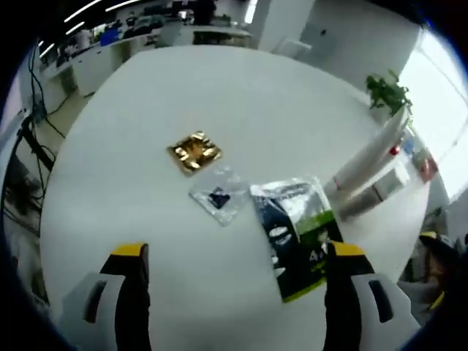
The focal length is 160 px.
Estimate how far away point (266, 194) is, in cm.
20.6
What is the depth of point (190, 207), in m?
0.180
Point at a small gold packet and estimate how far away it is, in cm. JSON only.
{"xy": [194, 153], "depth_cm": 22.1}
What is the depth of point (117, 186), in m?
0.171
